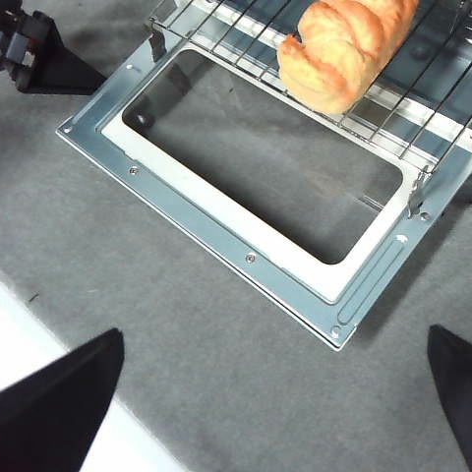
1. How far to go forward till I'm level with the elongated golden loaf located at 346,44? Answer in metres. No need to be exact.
about 0.17 metres
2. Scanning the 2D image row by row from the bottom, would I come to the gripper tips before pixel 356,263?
yes
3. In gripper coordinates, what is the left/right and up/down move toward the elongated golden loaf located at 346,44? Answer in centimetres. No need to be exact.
4 centimetres to the right, 8 centimetres up
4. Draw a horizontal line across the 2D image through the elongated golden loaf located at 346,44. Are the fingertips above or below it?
below
